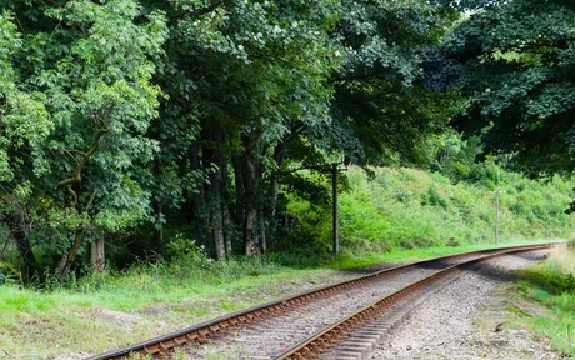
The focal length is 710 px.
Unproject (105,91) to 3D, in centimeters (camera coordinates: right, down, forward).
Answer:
(-352, -170, 1377)

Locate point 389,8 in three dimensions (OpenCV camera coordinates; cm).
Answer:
(337, -568, 2355)

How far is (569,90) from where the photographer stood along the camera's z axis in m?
20.4

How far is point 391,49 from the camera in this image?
2381 centimetres

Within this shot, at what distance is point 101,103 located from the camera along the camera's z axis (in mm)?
14119

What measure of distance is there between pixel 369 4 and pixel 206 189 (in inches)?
334

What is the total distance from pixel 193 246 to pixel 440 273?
8.67m

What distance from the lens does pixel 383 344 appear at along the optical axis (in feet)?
36.5

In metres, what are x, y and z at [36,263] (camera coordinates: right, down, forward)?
(-6.30, 2.09, 17.79)

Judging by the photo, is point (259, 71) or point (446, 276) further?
point (446, 276)

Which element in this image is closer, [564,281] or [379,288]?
[379,288]

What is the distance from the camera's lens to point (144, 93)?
15039 millimetres

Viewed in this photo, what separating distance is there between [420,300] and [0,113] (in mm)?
10192

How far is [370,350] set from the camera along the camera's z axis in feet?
34.4

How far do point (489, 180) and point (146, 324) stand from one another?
60.6 metres

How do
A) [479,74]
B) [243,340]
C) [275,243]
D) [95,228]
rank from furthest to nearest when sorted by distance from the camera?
1. [275,243]
2. [479,74]
3. [95,228]
4. [243,340]

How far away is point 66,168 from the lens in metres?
15.5

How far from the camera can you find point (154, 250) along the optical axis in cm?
2237

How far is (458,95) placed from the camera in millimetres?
25455

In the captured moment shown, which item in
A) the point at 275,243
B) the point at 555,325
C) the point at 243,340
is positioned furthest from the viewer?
the point at 275,243

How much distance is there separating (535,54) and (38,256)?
1697 centimetres

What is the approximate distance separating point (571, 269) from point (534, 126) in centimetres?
987
